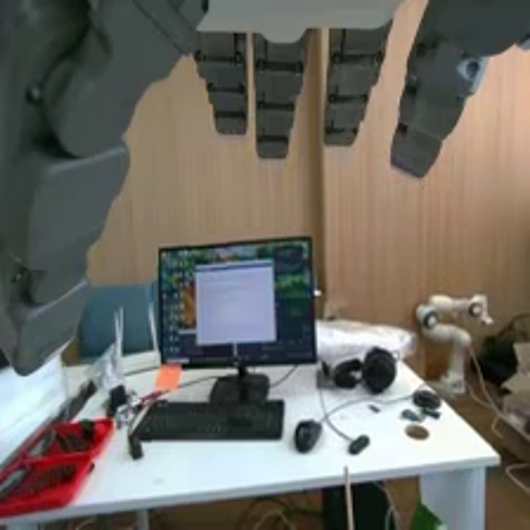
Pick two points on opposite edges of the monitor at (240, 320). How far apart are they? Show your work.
True size ≈ 53.5 cm
Opposite edges: (159, 325), (312, 316)
Size in pixels = sqrt((312 - 159)^2 + (325 - 316)^2) = 153 px
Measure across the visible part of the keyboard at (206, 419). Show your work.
True size ≈ 43.1 cm
Opposite edges: (143, 419), (282, 419)
Size in pixels = 282 - 143 = 139 px
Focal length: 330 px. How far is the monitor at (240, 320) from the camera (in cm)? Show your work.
Distance from the camera = focal length * true size / size in pixels = 330 * 53.5 / 153 = 115.4 cm
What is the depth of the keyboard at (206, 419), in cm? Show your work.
Distance from the camera = focal length * true size / size in pixels = 330 * 43.1 / 139 = 102.3 cm
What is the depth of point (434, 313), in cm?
252.4
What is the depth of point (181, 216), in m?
2.749
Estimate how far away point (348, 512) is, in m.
0.405
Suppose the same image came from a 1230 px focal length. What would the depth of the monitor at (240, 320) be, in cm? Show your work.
Distance from the camera = focal length * true size / size in pixels = 1230 * 53.5 / 153 = 430.1 cm
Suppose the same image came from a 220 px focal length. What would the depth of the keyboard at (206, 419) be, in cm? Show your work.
Distance from the camera = focal length * true size / size in pixels = 220 * 43.1 / 139 = 68.2 cm
